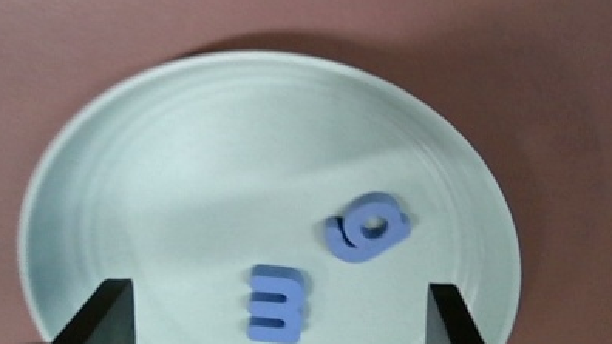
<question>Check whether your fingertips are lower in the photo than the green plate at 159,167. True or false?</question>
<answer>True.</answer>
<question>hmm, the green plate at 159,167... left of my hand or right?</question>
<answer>That's left.</answer>
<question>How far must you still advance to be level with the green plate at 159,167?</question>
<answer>Looks like 87mm.</answer>
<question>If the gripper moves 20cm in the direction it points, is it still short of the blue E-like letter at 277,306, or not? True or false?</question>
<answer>False</answer>
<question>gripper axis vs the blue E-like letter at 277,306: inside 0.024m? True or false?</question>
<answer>False</answer>
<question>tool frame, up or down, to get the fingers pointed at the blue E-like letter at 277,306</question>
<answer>The gripper should go down.</answer>
